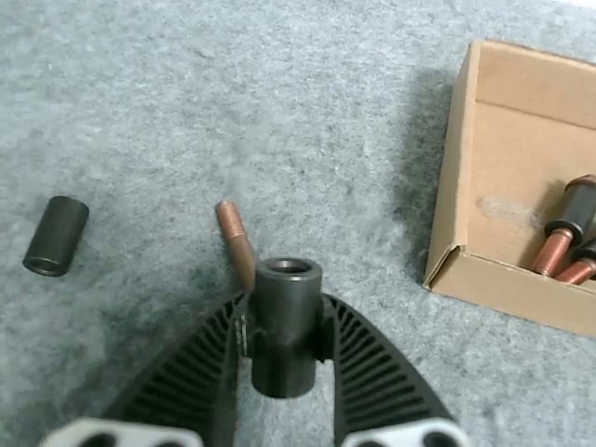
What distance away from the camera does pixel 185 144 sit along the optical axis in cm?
23.7

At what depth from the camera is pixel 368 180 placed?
9.26 inches

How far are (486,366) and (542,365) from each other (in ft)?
0.085

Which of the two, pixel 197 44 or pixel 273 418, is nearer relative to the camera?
pixel 273 418

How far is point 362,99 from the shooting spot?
0.275 metres

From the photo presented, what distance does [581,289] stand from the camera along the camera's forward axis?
0.166m

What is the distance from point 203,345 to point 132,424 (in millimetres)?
27

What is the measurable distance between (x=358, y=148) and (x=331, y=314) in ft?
0.473

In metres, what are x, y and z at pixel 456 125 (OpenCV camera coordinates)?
(0.079, -0.053, 0.225)

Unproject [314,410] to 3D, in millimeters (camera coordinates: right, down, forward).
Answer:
(2, 73, 166)

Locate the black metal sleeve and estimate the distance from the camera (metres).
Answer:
[287, 278], 0.116 metres

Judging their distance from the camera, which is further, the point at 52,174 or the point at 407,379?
the point at 52,174

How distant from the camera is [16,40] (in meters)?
0.277

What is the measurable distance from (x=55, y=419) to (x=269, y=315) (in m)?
0.103

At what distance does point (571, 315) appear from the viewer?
18.2cm

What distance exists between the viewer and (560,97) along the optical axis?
263mm

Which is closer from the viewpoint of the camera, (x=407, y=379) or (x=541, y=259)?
(x=407, y=379)

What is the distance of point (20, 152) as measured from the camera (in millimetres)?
223
